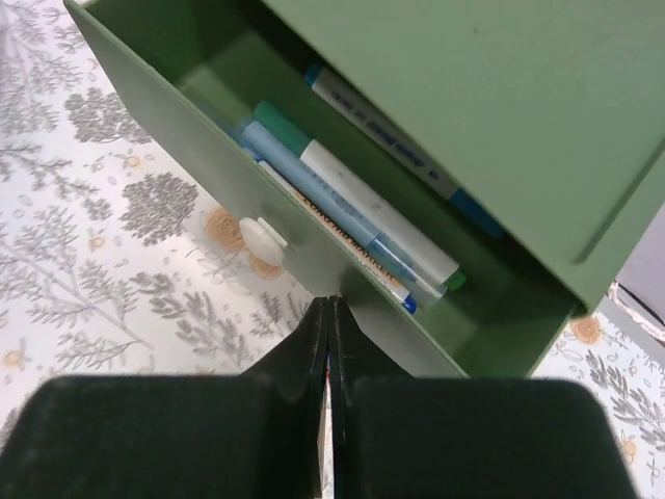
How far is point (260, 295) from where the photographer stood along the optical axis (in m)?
0.324

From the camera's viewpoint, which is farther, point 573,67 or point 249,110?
point 249,110

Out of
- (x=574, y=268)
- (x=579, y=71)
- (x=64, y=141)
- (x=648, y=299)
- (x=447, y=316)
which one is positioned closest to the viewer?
(x=574, y=268)

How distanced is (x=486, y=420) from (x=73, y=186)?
367 mm

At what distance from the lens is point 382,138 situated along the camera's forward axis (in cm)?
19.0

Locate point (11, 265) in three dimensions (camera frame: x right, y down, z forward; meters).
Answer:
(-0.236, 0.008, 0.297)

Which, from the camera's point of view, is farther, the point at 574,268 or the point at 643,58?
the point at 643,58

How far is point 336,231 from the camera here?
0.183 meters

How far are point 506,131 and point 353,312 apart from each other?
0.277 ft

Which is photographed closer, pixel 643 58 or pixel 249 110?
pixel 643 58

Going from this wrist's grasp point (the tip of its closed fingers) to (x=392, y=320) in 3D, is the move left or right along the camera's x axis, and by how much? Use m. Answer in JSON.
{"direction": "right", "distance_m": 0.021}

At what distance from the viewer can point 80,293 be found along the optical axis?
0.300 metres

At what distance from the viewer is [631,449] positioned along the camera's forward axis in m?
0.346

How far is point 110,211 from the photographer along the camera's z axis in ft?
1.050

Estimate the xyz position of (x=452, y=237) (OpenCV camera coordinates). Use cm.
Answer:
(5.8, -0.8, 19.7)

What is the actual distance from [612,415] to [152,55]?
0.430m

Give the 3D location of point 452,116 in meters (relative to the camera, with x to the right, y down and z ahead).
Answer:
(0.039, -0.045, 0.133)

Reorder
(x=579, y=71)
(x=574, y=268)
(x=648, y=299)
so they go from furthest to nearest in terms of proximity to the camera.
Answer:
(x=648, y=299) → (x=579, y=71) → (x=574, y=268)

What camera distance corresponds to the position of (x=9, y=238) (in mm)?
301

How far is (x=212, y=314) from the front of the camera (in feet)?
1.029

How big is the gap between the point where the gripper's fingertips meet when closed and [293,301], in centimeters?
18.2

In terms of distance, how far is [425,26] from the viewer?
0.141 meters

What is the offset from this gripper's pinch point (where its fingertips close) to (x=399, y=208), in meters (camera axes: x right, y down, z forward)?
(0.034, -0.041, 0.048)

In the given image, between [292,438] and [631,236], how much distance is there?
13.3 cm

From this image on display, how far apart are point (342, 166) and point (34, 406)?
16.5 centimetres

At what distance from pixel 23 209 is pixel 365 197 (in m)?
0.280

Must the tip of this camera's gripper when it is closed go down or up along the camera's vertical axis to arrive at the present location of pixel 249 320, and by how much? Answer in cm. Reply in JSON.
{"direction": "down", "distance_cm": 3.3}
